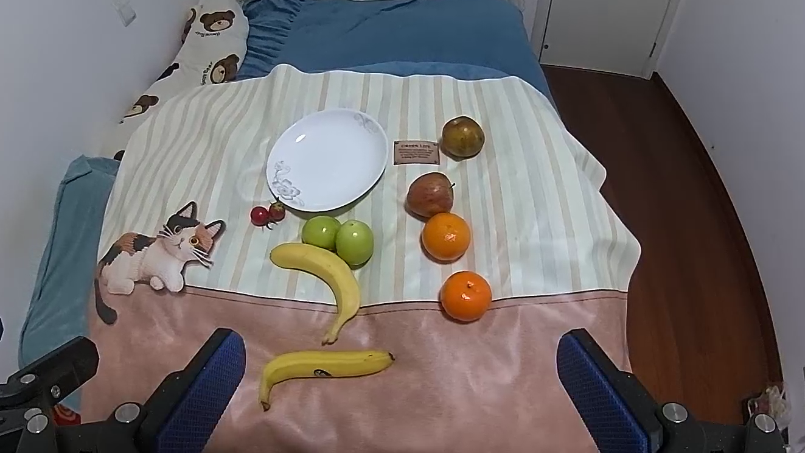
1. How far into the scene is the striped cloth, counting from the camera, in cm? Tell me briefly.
46.6 centimetres or so.
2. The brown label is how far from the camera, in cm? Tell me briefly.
57.1 centimetres.
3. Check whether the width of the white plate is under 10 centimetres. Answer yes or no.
no
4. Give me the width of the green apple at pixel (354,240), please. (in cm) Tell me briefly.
roughly 4.9 centimetres
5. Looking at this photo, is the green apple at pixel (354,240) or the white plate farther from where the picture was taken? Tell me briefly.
The white plate, I'd say.
